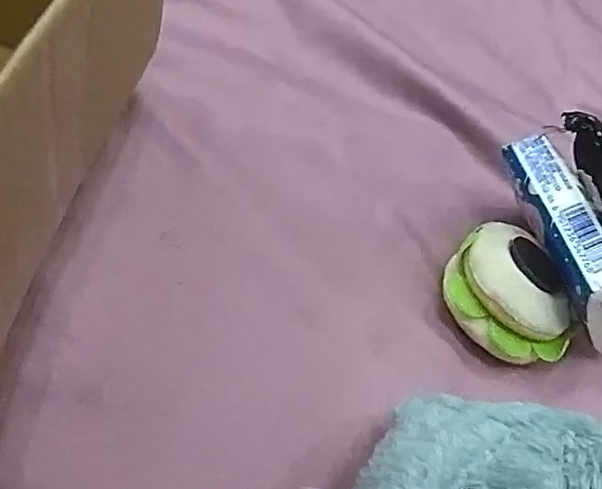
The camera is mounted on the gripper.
(1) How far is the point at (x=312, y=25) from where the picture was taken (cm)? Digits only.
Solution: 29.4
(2) distance camera the point at (x=156, y=443)
I need it in cm. Digits only.
Solution: 18.5
(3) Need depth of the point at (x=415, y=236) from the camera. I need it in cm. Digits only.
Solution: 25.1
(4) How far from the camera would you say the point at (x=168, y=19) is (cm)? Digits only.
Solution: 27.6
(5) Which one is deeper in the image, the point at (x=341, y=112) or the point at (x=443, y=428)?
Solution: point at (x=341, y=112)
(6) Please report the distance between the lens and the point at (x=460, y=429). I need it in cm. Digits only.
Solution: 15.6
